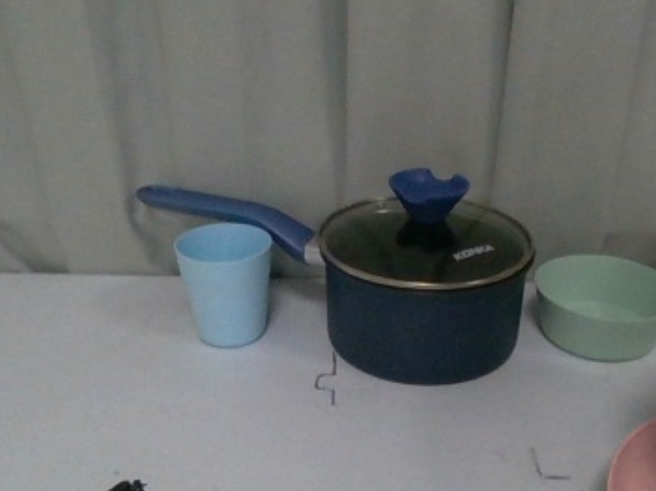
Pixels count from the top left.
point (70, 129) camera range: 63.9 centimetres.
point (470, 394) distance from lens: 55.2 centimetres.
point (357, 208) camera range: 63.6 centimetres.
measured depth of point (189, 34): 59.9 centimetres.
